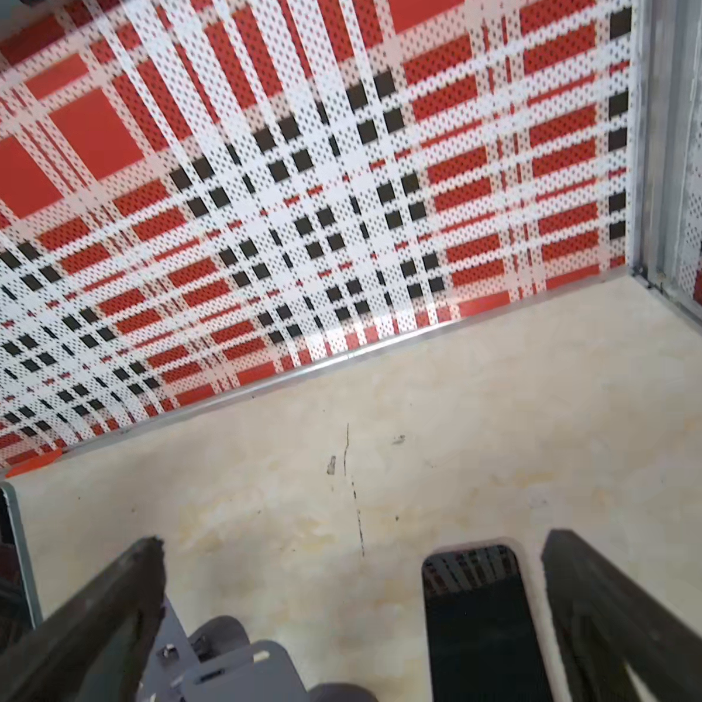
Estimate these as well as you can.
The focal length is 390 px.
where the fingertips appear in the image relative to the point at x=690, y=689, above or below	above
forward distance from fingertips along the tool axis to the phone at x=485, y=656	8 cm
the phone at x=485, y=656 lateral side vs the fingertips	right
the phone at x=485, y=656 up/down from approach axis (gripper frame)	20 cm down
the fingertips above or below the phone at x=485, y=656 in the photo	above
